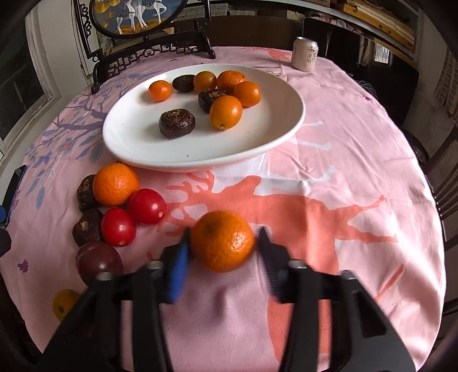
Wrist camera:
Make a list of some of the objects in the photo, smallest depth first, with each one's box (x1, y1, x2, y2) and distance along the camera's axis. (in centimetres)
1. red cherry tomato: [101, 207, 136, 247]; 11.0 cm
2. dark brown chocolate candy: [72, 208, 103, 247]; 11.3 cm
3. red cherry tomato: [129, 189, 167, 225]; 12.1 cm
4. dark brown chocolate candy: [77, 175, 100, 213]; 13.0 cm
5. dark brown chocolate candy: [159, 109, 195, 138]; 16.8 cm
6. white oval plate: [102, 64, 305, 172]; 19.4 cm
7. dark brown chocolate candy: [198, 89, 229, 114]; 19.7 cm
8. dark brown chocolate candy: [172, 74, 195, 93]; 23.6 cm
9. white beverage can: [291, 37, 319, 72]; 29.7 cm

